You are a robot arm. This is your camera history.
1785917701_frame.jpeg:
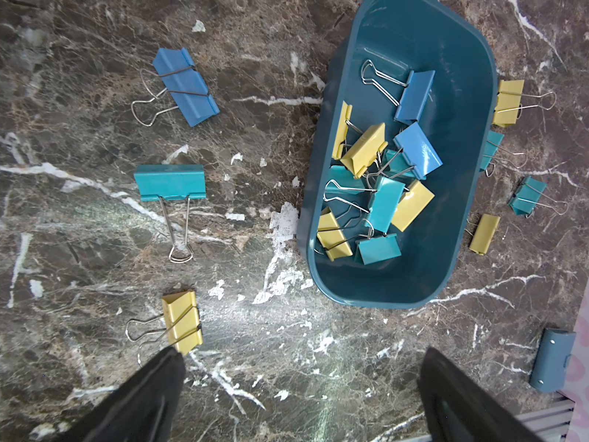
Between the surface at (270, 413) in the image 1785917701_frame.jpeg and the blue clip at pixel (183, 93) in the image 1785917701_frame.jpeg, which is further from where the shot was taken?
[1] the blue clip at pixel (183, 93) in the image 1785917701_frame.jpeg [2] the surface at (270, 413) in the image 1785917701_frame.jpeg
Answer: 2
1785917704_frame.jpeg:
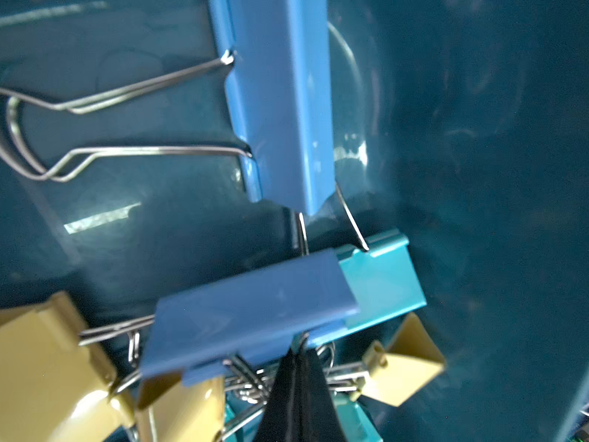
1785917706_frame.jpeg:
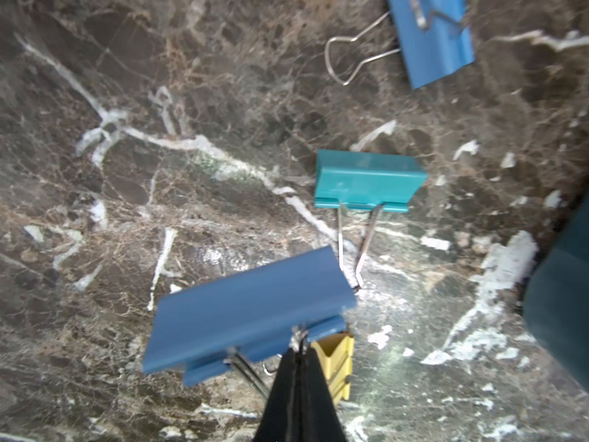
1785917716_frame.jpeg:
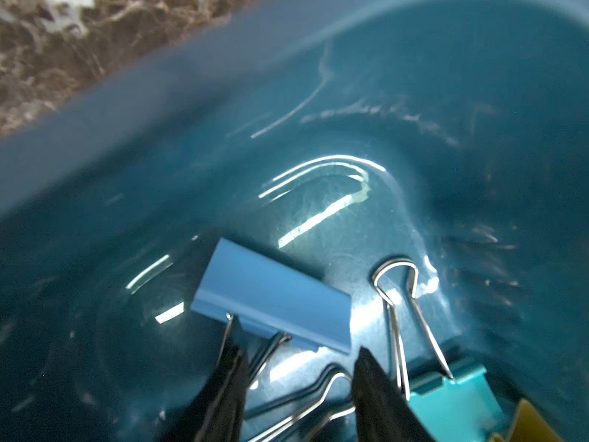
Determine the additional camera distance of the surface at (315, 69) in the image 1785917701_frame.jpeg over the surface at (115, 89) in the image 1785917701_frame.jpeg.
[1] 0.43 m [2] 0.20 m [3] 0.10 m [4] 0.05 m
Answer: 4
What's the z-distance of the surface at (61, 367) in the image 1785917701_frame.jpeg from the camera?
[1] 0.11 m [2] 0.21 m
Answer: 2
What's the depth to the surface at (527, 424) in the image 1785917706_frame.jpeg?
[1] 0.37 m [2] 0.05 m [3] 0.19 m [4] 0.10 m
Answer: 3
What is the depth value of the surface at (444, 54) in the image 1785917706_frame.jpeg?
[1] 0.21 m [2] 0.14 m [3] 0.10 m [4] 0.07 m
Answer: 3
